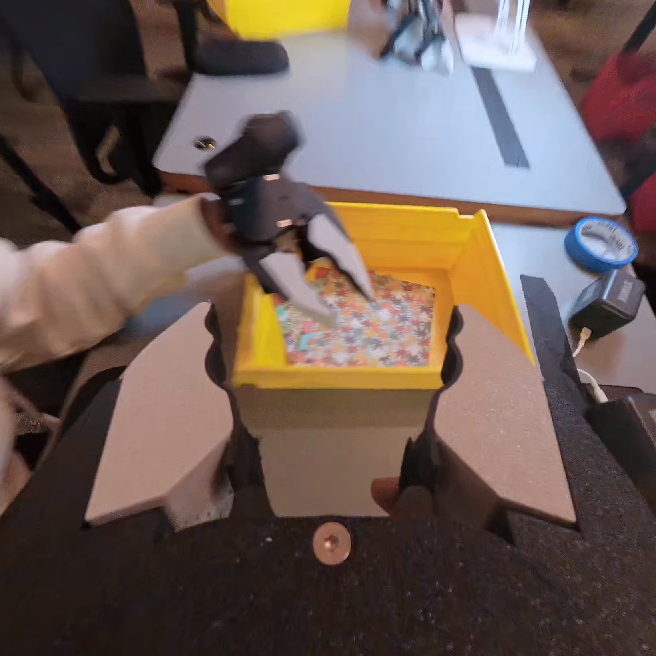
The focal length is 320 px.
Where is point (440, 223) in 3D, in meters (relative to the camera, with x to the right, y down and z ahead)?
(0.145, -0.134, 0.406)

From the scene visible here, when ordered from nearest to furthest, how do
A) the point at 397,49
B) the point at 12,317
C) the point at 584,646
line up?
the point at 584,646, the point at 12,317, the point at 397,49

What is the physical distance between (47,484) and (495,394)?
0.323ft

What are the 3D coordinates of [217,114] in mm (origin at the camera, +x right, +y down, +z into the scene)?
(-193, -377, 566)

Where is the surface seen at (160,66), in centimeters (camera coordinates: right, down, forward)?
(-102.4, -161.0, 197.8)

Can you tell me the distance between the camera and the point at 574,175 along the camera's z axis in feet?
1.772

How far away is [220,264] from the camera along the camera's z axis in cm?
46.3

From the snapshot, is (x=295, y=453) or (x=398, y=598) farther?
(x=295, y=453)

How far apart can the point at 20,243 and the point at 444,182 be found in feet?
5.560

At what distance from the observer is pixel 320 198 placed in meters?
0.298

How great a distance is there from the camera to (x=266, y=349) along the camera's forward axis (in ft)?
1.324

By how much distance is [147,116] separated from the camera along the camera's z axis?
2.403 feet

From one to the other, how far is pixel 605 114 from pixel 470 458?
2588 millimetres

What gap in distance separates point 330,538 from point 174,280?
13.91 inches

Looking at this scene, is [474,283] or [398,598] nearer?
[398,598]

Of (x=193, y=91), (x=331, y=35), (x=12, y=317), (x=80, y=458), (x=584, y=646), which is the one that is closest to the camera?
(x=584, y=646)

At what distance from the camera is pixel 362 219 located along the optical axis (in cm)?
40.1

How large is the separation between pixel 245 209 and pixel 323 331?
7.48 inches

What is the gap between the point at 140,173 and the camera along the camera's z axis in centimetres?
84.2

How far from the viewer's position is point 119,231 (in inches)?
12.41

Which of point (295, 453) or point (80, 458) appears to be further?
point (295, 453)

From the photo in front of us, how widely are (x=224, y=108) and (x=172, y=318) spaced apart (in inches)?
16.18

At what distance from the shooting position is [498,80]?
26.52 inches
